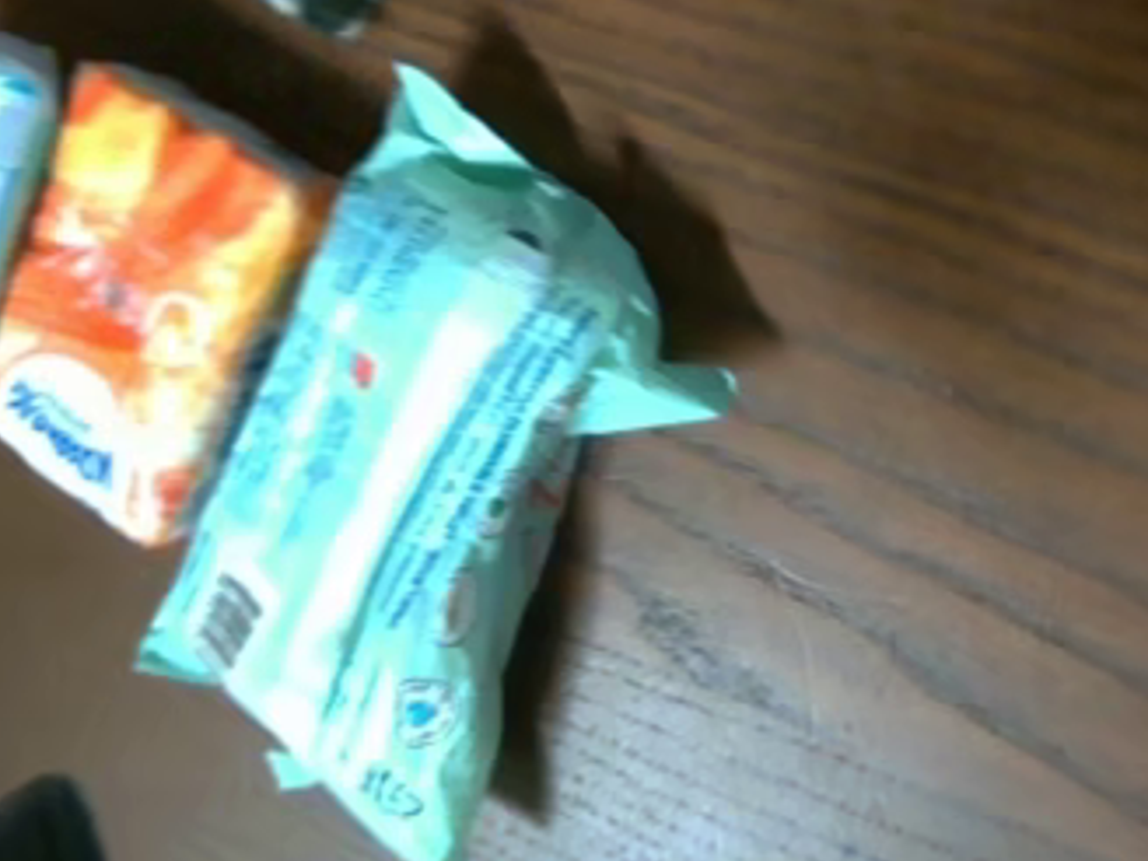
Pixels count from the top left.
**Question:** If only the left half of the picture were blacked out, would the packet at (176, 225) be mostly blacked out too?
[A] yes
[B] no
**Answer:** A

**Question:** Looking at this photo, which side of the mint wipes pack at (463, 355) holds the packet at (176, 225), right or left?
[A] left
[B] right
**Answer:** A

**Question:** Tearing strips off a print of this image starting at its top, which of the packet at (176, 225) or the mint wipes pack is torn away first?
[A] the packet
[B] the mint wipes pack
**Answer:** A

